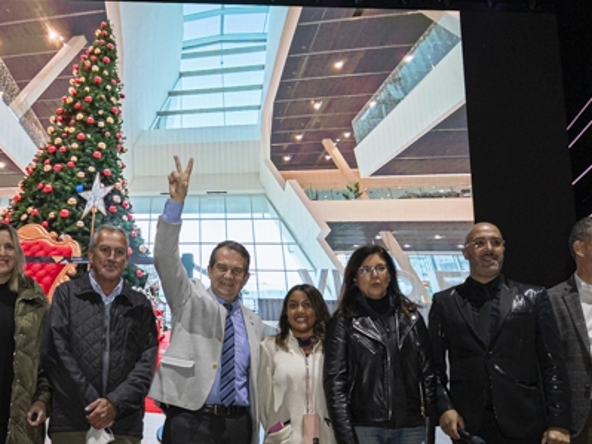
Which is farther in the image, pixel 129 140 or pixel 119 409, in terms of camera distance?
pixel 129 140

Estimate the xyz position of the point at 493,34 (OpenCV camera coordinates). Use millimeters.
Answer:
(1669, -1593, 7106)

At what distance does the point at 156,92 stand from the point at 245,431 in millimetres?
4323

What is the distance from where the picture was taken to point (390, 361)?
9.33 feet

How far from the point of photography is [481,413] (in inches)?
112

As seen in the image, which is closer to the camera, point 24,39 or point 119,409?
point 119,409

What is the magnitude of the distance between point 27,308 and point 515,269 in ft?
15.2

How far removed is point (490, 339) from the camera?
2.91m

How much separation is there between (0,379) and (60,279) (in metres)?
3.12

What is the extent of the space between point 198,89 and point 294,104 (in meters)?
0.84

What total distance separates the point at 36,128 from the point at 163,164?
109 centimetres

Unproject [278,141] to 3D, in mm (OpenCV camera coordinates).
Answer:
(-162, -648, 6398)

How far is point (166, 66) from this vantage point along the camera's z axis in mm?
6707

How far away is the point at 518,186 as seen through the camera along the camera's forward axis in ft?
22.1

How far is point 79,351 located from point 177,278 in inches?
18.0

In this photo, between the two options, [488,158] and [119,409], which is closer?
[119,409]

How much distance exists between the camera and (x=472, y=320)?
2952 mm

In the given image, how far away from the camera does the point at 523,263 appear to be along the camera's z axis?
6.48 m

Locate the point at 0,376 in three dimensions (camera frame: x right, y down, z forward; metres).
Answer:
(-1.06, 0.55, 2.61)

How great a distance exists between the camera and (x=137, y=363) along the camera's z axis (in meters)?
2.75

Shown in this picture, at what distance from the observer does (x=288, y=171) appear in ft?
20.7
